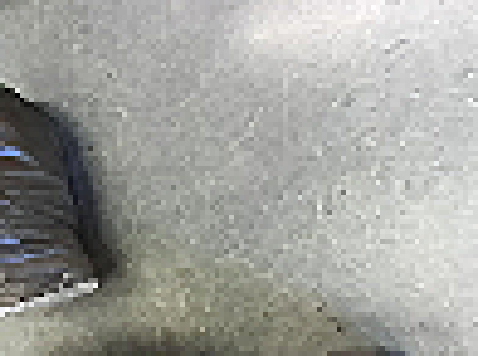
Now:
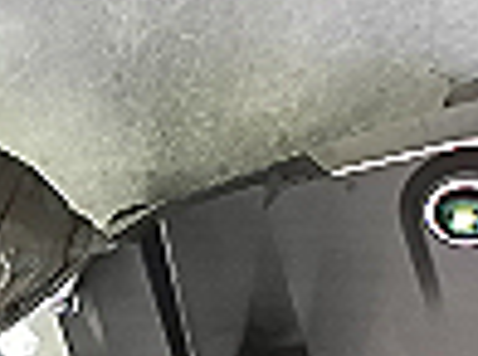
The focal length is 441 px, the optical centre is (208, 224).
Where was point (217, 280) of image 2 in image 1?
out of view
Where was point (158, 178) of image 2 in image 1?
[46, 340]
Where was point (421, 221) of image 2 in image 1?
out of view
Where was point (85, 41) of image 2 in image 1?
out of view
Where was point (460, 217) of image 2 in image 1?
out of view
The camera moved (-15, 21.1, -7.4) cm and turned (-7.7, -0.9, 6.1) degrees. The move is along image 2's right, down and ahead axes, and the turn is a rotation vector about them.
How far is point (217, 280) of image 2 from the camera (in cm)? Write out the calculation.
Match in image 1: out of view, so can't triangulate
Estimated depth ≈ 55.1 cm
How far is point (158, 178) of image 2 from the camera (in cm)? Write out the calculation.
Match in image 1: (46, 340)
Lens distortion: small
With the camera's turn undone = (46, 340) rotated by (7.7, 0.9, -6.1) degrees = (68, 294)
Parallax in y = 294 - 178 = 116 px
Pixels from centre = 294 - 224 = 70 px
Depth = (focal length · move down - pixels from centre · move ahead) / parallax = (441 · 21.1 - 70 · (-7.4)) / 116 = (9305.1 - (-518)) / 116 = 9823.1 / 116 = 84.7 cm
